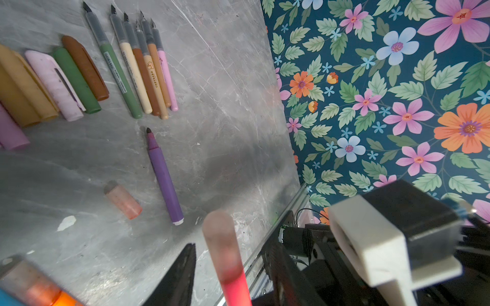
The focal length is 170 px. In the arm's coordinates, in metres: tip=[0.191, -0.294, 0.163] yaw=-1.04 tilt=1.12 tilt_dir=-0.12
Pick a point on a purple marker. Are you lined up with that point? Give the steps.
Purple marker: at (164, 177)
Where the gripper would land if lowered vertically: (233, 253)
Gap right in the image ≈ 0.032 m (measured parallel to the ground, though from here the point appears left of the landing spot)
Gap up in the image ≈ 0.064 m
Image right, in the arm's axes = (cos(yaw), sin(yaw)) = (cos(-1.04), sin(-1.04)) = (0.506, -0.862)
Image up, in the arm's axes = (-sin(yaw), cos(yaw)) = (0.862, 0.506)
Move = gap right * image right + gap up * image up = 0.032 * (0.506, -0.862) + 0.064 * (0.862, 0.506) = (0.071, 0.005) m
Goal = tip + move = (0.191, -0.294) + (0.071, 0.005) = (0.262, -0.289) m
Length of the move = sqrt(0.071^2 + 0.005^2) = 0.071 m
Lined up (within 0.02 m)? 0.071 >= 0.02, so no
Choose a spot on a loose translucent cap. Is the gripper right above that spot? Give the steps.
Loose translucent cap: at (123, 199)
Where the gripper would land if lowered vertically: (233, 253)
Gap right in the image ≈ -0.009 m
Gap up in the image ≈ 0.036 m
Image right, in the arm's axes = (cos(yaw), sin(yaw)) = (cos(-1.04), sin(-1.04)) = (0.506, -0.862)
Image up, in the arm's axes = (-sin(yaw), cos(yaw)) = (0.862, 0.506)
Move = gap right * image right + gap up * image up = -0.009 * (0.506, -0.862) + 0.036 * (0.862, 0.506) = (0.026, 0.026) m
Goal = tip + move = (0.191, -0.294) + (0.026, 0.026) = (0.217, -0.268) m
Length of the move = sqrt(0.026^2 + 0.026^2) = 0.037 m
Lined up (within 0.02 m)? 0.037 >= 0.02, so no
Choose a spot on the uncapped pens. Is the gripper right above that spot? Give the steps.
Uncapped pens: at (141, 66)
Where the gripper would land if lowered vertically: (233, 253)
Gap right in the image ≈ -0.020 m
Gap up in the image ≈ 0.191 m
Image right, in the arm's axes = (cos(yaw), sin(yaw)) = (cos(-1.04), sin(-1.04)) = (0.506, -0.862)
Image up, in the arm's axes = (-sin(yaw), cos(yaw)) = (0.862, 0.506)
Move = gap right * image right + gap up * image up = -0.020 * (0.506, -0.862) + 0.191 * (0.862, 0.506) = (0.155, 0.114) m
Goal = tip + move = (0.191, -0.294) + (0.155, 0.114) = (0.346, -0.180) m
Length of the move = sqrt(0.155^2 + 0.114^2) = 0.192 m
Lined up (within 0.02 m)? 0.192 >= 0.02, so no
